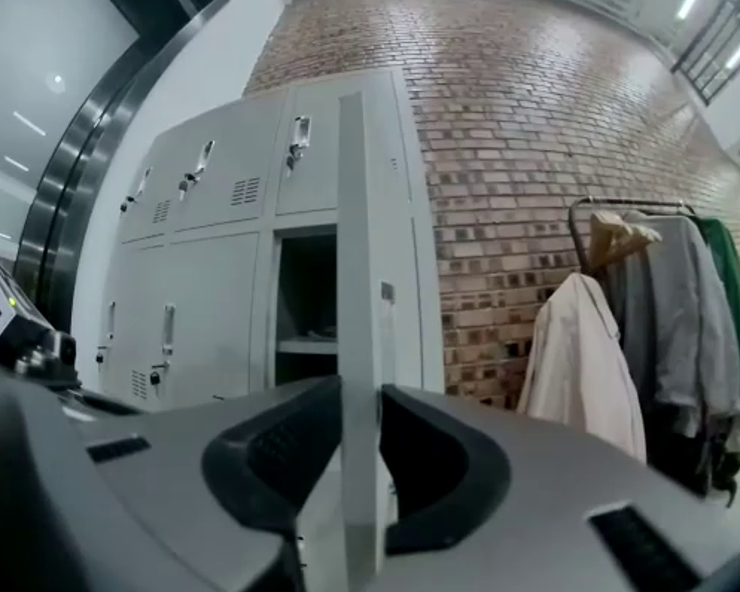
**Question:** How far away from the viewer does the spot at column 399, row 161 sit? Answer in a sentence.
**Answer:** I'd say 373 millimetres.

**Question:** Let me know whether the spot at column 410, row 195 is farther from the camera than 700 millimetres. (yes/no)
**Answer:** no

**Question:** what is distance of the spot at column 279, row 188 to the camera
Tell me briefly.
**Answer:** 397 millimetres.

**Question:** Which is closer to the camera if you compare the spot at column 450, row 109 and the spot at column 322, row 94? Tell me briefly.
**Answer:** The spot at column 322, row 94, I think.

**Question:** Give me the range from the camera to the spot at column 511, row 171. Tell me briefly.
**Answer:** Depth: 770 millimetres.

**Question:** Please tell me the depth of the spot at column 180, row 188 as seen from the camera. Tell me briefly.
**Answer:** Looks like 396 millimetres.

